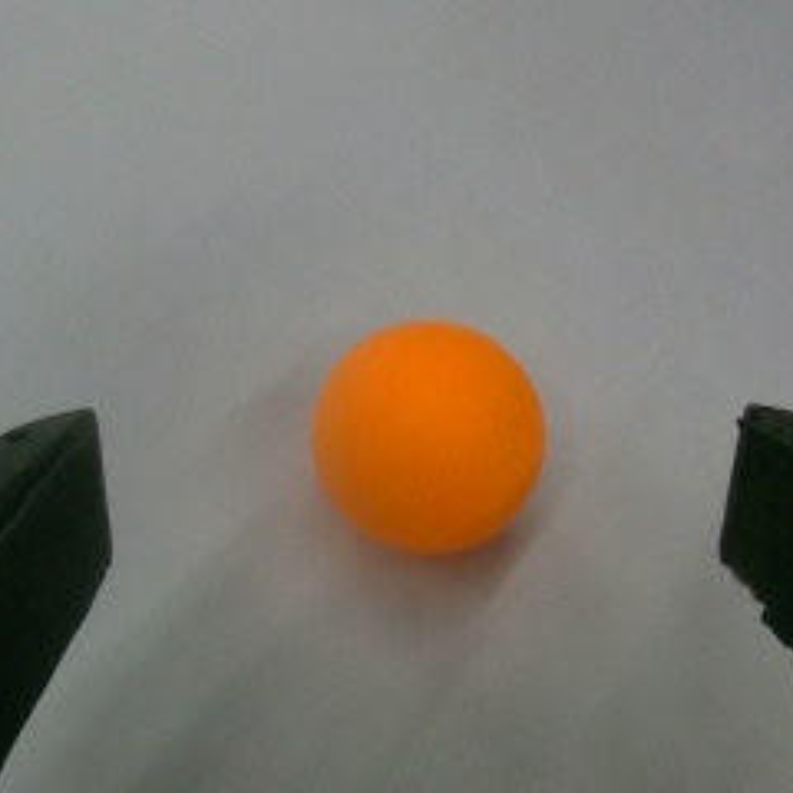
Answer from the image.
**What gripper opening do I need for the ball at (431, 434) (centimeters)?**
approx. 4 centimeters

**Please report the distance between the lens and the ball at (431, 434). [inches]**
approx. 4 inches

